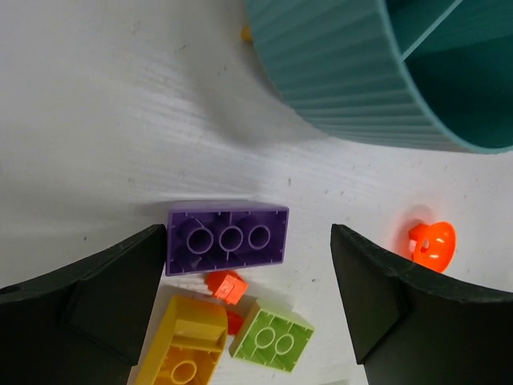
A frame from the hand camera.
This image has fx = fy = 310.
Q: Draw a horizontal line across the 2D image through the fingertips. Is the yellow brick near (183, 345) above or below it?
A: below
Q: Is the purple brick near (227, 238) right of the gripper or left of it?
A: left
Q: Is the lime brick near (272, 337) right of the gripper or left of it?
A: right
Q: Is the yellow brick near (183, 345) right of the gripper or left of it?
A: left
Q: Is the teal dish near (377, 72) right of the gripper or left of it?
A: right
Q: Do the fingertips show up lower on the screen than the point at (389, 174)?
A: yes
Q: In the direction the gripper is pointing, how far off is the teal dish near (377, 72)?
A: around 0.3 in
